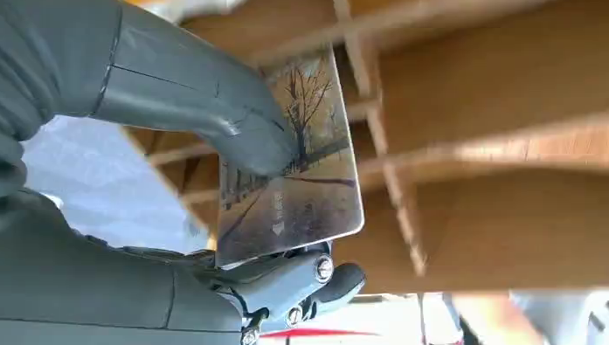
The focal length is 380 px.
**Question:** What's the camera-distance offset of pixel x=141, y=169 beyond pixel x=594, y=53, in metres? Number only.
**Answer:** 2.05

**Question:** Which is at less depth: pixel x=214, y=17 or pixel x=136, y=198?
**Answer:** pixel x=214, y=17

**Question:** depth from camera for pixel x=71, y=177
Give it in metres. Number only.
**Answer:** 2.25

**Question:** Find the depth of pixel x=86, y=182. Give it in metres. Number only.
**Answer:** 2.32

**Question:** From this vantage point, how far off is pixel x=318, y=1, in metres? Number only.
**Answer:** 0.12

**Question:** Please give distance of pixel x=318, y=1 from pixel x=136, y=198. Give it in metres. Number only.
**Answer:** 2.73

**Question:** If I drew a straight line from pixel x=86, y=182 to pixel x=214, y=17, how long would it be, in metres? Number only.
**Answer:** 2.57

